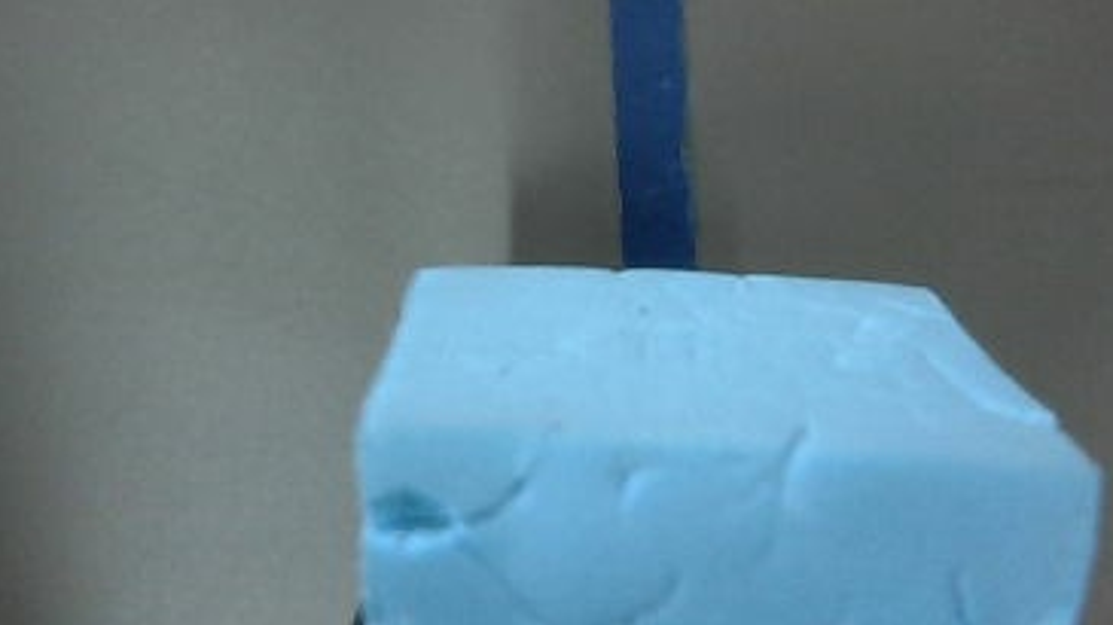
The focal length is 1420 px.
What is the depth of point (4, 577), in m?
0.205
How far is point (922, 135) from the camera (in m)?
0.188
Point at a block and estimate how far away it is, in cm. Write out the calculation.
Location: (727, 550)
Edge pixels: (364, 570), (1090, 570)
Span in the image = 1090 - 364 = 726 px
Physical span ~ 5.7 cm
Distance = focal length * physical span / span in the image = 1420 * 5.7 / 726 = 11.1 cm
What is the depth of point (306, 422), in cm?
19.9
